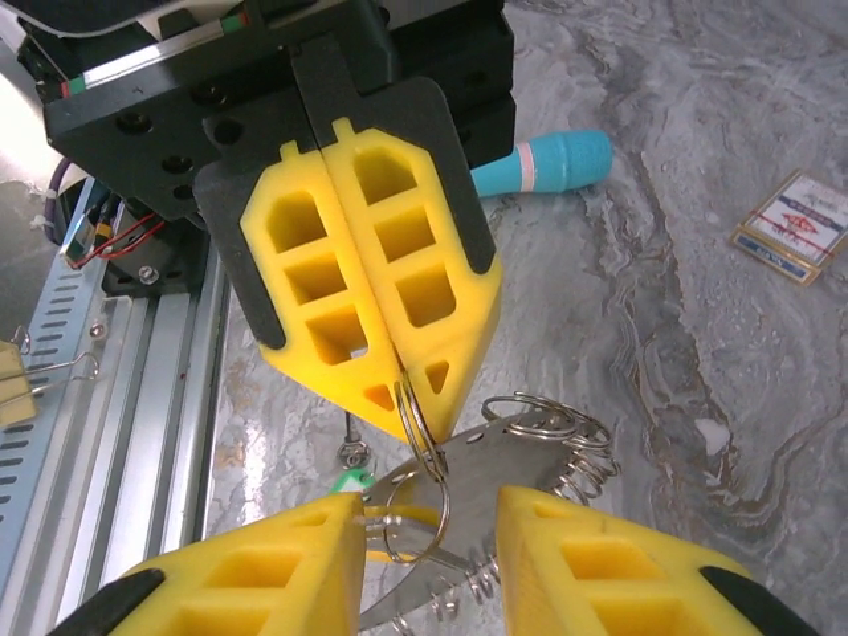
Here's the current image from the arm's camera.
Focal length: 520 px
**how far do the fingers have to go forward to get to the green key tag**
15.4 cm.

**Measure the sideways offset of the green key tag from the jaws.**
Approximately 4.0 cm to the left.

